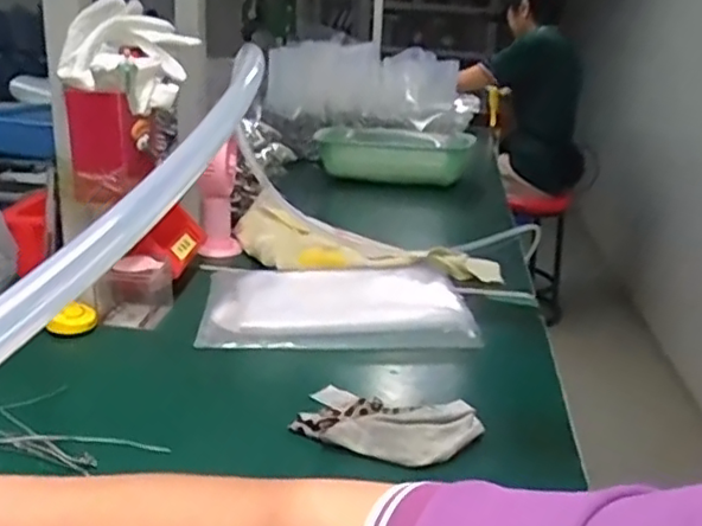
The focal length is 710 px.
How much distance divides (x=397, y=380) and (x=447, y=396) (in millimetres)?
46

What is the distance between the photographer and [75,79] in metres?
0.607

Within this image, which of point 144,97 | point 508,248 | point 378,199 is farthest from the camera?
point 378,199

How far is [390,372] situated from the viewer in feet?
2.070

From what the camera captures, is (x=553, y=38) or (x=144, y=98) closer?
(x=144, y=98)

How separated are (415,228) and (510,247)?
1.254ft

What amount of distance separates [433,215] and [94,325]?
0.776 meters

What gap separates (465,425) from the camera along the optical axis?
516mm

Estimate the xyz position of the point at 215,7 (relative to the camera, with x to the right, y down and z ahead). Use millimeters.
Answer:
(-507, -957, 2663)

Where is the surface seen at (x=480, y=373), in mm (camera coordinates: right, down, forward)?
(118, 101, 641)

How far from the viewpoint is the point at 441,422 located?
1.686 feet

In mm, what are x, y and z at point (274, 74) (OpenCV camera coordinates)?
(-178, -441, 1657)

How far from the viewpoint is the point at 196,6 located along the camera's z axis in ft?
2.970

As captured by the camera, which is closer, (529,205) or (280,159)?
(280,159)

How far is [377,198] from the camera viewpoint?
1.326 metres

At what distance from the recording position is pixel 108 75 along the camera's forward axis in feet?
1.936

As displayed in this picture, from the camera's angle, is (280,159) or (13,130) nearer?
(280,159)

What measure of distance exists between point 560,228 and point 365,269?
1.926 metres

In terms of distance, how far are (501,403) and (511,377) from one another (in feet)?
0.115

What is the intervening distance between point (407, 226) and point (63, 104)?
824 millimetres

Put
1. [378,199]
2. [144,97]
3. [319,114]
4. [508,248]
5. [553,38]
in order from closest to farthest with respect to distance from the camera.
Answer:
[144,97], [508,248], [378,199], [319,114], [553,38]

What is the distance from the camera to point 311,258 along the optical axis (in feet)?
2.529

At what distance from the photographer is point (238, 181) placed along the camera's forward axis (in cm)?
96.8
